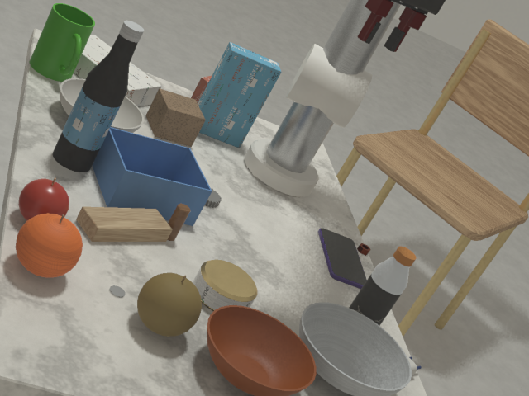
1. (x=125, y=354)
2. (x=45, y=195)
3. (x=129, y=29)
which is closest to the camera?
(x=125, y=354)

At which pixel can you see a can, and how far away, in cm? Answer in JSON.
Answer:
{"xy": [224, 285], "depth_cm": 127.9}

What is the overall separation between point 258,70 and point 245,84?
3.5 centimetres

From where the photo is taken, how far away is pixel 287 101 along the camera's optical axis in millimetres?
4020

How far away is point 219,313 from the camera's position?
47.39 inches

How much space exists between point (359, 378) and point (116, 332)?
1.163ft

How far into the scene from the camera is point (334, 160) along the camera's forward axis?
3721mm

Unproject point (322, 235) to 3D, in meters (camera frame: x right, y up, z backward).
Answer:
(0.097, -0.063, -1.612)

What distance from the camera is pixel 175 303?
1141mm

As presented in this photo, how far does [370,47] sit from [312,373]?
0.647m

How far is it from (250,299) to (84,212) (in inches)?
9.85

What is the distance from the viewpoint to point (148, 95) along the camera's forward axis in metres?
1.711

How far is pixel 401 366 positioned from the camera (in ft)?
4.318

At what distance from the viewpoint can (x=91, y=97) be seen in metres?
1.361

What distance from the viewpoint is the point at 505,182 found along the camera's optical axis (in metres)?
4.534

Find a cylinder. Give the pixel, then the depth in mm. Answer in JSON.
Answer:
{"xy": [178, 220], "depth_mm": 1361}

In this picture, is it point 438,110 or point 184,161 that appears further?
point 438,110

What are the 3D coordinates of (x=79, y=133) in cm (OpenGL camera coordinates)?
(-26.4, 9.3, -138.3)

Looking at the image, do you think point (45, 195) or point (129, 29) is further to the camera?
point (129, 29)
